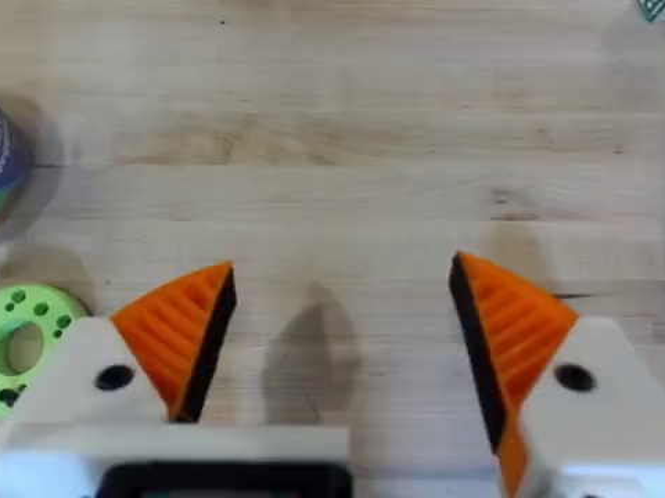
Out of the surface at column 471, row 44 and the surface at column 439, row 375, closest to the camera is the surface at column 439, row 375.
Going straight from the surface at column 471, row 44 to the surface at column 439, row 375 covers 274 millimeters.
The distance of the surface at column 654, row 177 from the surface at column 650, row 256 is about 65 millimeters.
From the look of it, the surface at column 94, row 248 is 380 millimeters from the camera.
The picture puts the surface at column 248, row 331 at a depth of 365 millimeters.
